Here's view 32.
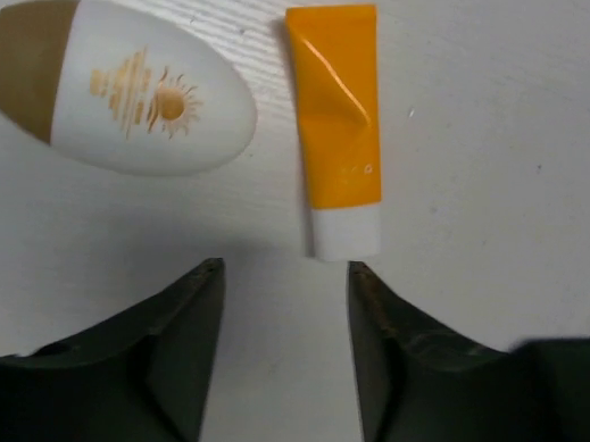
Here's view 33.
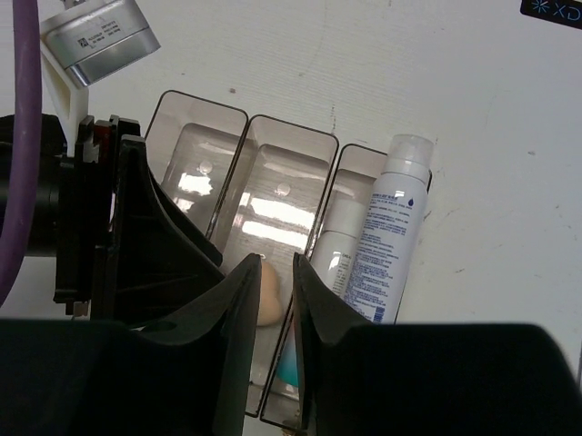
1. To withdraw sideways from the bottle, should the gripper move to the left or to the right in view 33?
left
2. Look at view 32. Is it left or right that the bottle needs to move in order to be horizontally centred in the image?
right
